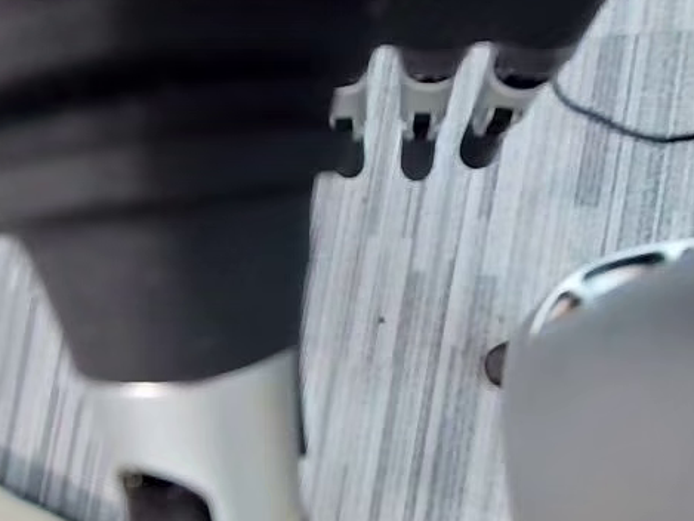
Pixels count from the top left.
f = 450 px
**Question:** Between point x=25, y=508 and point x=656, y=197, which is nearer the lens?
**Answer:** Point x=656, y=197

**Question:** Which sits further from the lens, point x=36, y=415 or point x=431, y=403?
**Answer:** Point x=36, y=415

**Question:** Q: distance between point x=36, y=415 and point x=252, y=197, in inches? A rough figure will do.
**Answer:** 44 inches

